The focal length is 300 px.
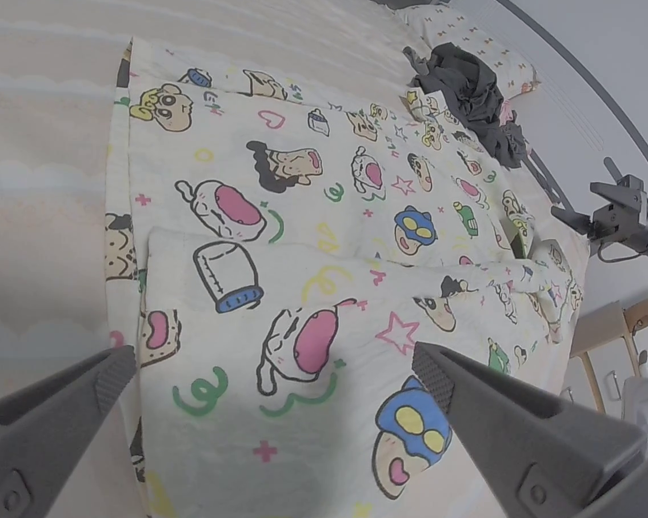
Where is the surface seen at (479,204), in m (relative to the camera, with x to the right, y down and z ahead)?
(0.210, -0.065, 0.377)

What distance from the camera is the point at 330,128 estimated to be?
24.6 cm

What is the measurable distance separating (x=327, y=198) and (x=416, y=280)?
0.258ft

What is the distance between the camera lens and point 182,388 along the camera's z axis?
0.098 meters

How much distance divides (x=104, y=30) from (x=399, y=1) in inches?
72.27

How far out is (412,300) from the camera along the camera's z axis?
0.177m

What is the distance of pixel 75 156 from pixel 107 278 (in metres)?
0.069

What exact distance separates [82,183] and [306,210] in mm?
126

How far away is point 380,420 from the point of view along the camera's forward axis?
0.123 metres

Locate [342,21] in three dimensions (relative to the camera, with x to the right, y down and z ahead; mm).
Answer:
(58, -488, 501)

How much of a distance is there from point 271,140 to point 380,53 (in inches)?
19.12

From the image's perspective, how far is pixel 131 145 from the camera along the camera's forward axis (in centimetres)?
12.9

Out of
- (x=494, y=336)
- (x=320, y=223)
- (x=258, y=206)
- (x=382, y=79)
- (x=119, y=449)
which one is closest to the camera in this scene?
(x=119, y=449)

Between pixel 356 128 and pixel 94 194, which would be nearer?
pixel 94 194

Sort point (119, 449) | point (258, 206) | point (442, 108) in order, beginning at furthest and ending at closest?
point (442, 108) > point (258, 206) > point (119, 449)

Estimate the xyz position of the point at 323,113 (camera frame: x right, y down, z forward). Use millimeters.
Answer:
(2, -131, 249)

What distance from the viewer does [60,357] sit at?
0.081m

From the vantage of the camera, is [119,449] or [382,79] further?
[382,79]

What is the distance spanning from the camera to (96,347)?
0.091m

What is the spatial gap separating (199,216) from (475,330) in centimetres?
20.0

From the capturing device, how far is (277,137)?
19.5cm

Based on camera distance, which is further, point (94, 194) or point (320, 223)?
point (320, 223)

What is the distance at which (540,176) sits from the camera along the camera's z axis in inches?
37.51
